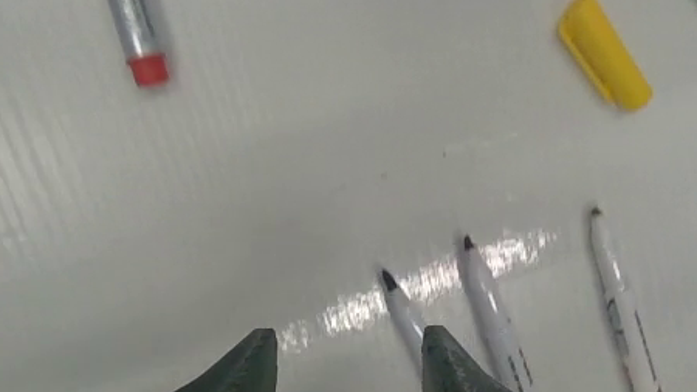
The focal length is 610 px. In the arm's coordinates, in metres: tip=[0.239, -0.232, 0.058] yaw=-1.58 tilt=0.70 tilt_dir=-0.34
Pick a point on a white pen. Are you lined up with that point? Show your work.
White pen: at (620, 302)
Going straight down, the gripper lands at: (317, 292)
Gap right in the picture ≈ 0.109 m
Gap up in the picture ≈ -0.010 m
Picture right, in the arm's axes = (cos(yaw), sin(yaw)) = (cos(-1.58), sin(-1.58)) = (-0.009, -1.000)
Picture up, in the arm's axes = (-sin(yaw), cos(yaw)) = (1.000, -0.009)
Move = gap right × picture right + gap up × picture up = 0.109 × (-0.009, -1.000) + (-0.010) × (1.000, -0.009) = (-0.011, -0.109) m
Goal = tip + move = (0.239, -0.232) + (-0.011, -0.109) = (0.228, -0.341) m
Distance to move = √((-0.011)² + (-0.109)²) = 0.110 m
Lined up (within 0.02 m)? 0.110 ≥ 0.02, so no
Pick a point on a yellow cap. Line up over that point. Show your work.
Yellow cap: at (589, 37)
Going straight down, the gripper lands at: (317, 292)
Gap right in the picture ≈ 0.086 m
Gap up in the picture ≈ 0.080 m
Picture right, in the arm's axes = (cos(yaw), sin(yaw)) = (cos(-1.58), sin(-1.58)) = (-0.009, -1.000)
Picture up, in the arm's axes = (-sin(yaw), cos(yaw)) = (1.000, -0.009)
Move = gap right × picture right + gap up × picture up = 0.086 × (-0.009, -1.000) + 0.080 × (1.000, -0.009) = (0.079, -0.087) m
Goal = tip + move = (0.239, -0.232) + (0.079, -0.087) = (0.318, -0.319) m
Distance to move = √(0.079² + (-0.087)²) = 0.118 m
Already lined up (within 0.02 m)? 0.118 ≥ 0.02, so no
